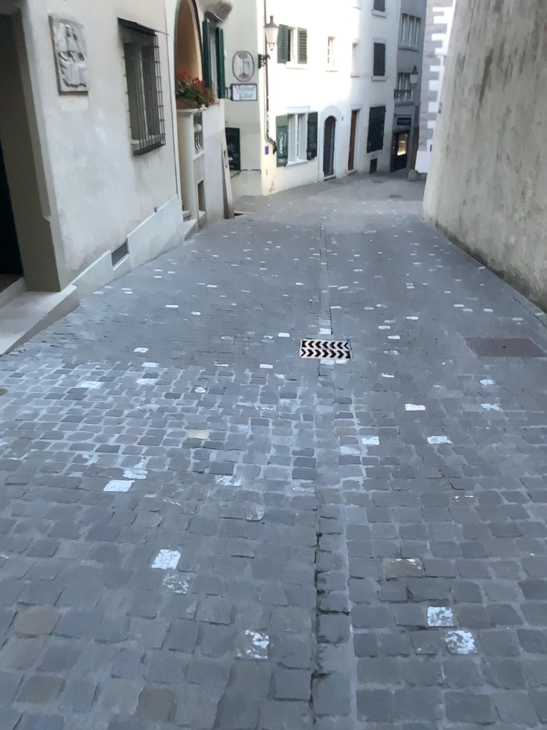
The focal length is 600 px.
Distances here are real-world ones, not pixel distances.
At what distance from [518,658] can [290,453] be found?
4.50ft

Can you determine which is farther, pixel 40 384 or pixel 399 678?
pixel 40 384

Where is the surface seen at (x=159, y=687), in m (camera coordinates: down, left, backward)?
(0.83, 0.28, -1.52)

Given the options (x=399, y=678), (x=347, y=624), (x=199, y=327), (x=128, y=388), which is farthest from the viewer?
(x=199, y=327)

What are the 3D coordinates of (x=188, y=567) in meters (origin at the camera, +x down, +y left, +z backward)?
(0.69, 0.28, -1.98)

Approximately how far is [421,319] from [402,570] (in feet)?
10.6

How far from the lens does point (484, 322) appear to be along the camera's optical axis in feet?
16.1

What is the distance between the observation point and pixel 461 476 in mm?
2588

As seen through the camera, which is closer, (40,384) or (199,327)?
(40,384)

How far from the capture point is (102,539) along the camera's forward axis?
209cm

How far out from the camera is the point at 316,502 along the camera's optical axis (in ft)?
7.95

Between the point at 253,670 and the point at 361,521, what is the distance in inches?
32.1

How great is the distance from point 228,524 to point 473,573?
865 millimetres

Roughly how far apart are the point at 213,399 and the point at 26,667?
195cm

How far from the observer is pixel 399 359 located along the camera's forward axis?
4.12m

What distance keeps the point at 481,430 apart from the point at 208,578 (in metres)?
1.69

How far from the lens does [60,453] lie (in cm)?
269

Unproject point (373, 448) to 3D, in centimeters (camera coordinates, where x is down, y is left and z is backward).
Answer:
(43, -48, -288)

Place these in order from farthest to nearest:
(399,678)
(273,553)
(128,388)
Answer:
(128,388)
(273,553)
(399,678)

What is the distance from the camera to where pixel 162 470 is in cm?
259

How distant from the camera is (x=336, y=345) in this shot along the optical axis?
14.5ft

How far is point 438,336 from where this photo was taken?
4.57 meters
